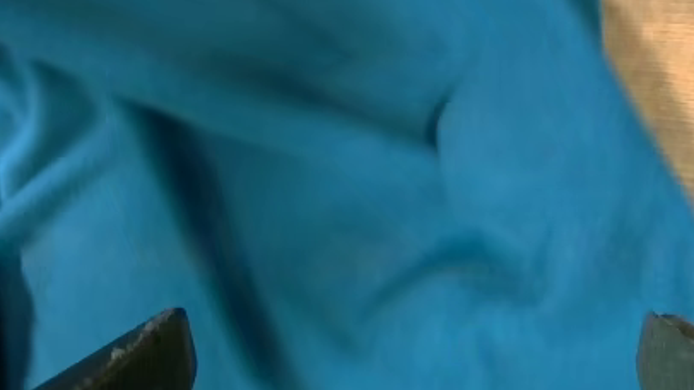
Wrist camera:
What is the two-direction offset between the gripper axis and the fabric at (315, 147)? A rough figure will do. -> left: 58 mm and down: 49 mm
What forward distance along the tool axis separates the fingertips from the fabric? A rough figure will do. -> 177 mm
